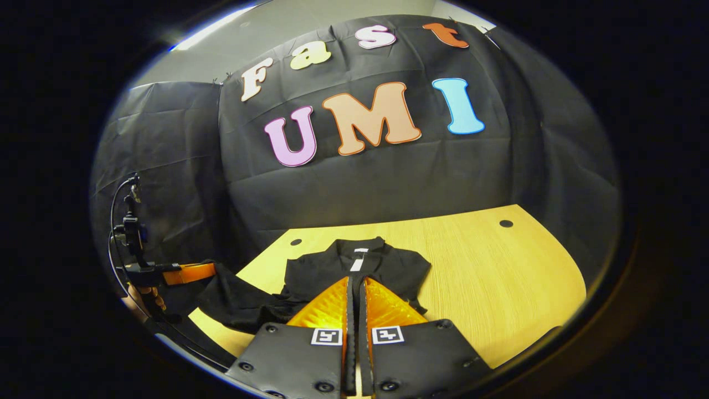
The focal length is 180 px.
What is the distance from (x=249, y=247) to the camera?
3.712 ft

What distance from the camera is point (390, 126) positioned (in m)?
0.656

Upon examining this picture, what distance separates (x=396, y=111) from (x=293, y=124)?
48.3cm

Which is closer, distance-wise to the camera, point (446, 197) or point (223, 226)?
point (446, 197)

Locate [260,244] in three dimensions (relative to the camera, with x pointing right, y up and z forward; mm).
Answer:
(-599, -205, 1100)

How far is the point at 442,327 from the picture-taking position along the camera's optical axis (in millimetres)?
61

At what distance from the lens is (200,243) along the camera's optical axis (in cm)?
76.2

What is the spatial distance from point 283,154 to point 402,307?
2.990 ft

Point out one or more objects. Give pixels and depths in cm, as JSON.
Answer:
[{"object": "collar", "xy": [357, 246], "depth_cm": 61.6}]

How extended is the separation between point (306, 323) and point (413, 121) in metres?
0.793

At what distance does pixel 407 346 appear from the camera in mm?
53

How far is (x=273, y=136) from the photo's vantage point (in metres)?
0.791

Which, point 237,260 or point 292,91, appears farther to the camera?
point 237,260

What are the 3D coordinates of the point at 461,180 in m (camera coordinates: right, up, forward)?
(0.467, 0.173, 0.659)

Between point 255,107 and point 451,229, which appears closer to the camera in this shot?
point 451,229

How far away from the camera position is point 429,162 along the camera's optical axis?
67.2 cm

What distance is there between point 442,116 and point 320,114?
528mm

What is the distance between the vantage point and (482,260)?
0.390m
